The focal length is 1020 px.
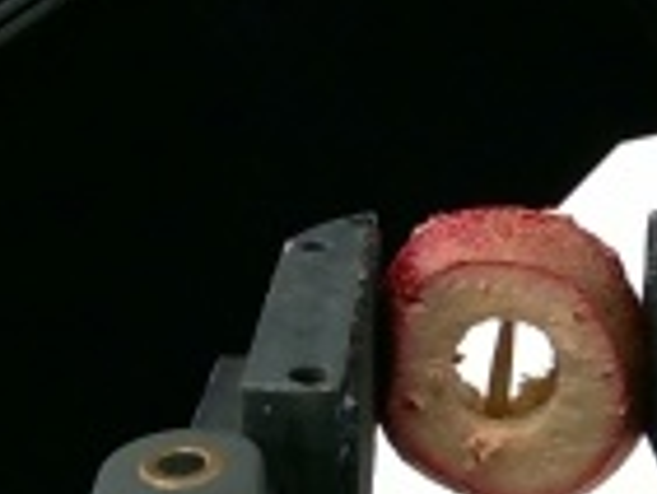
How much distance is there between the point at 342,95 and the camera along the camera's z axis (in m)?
1.324

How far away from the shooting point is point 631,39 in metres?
1.477

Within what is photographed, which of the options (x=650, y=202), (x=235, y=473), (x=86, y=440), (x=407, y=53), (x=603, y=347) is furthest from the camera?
(x=407, y=53)

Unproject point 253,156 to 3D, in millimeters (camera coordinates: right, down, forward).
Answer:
(-89, -114, 1278)

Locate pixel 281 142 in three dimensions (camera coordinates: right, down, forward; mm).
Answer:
(-55, -133, 1292)

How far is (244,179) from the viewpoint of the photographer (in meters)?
1.272

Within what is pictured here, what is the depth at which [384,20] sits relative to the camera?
135.2cm

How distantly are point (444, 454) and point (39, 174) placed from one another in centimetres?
114.2

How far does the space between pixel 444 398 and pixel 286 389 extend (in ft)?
0.087

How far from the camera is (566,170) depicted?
56.63 inches

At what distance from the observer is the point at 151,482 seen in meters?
0.069

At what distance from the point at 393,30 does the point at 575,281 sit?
1.297 meters

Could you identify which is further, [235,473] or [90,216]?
[90,216]

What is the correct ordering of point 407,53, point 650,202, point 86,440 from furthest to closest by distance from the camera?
1. point 407,53
2. point 86,440
3. point 650,202

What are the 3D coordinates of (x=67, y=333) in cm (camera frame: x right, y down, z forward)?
(-29.3, 9.8, 118.9)

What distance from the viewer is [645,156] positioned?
0.599 m

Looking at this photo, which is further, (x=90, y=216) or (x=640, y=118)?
(x=640, y=118)

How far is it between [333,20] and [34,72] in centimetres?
37.9

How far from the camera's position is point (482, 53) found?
4.592ft

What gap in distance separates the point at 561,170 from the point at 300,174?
15.50 inches

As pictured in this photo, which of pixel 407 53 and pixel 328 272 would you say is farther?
pixel 407 53

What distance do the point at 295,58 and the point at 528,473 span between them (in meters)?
1.238

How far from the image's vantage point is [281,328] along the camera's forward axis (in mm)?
84
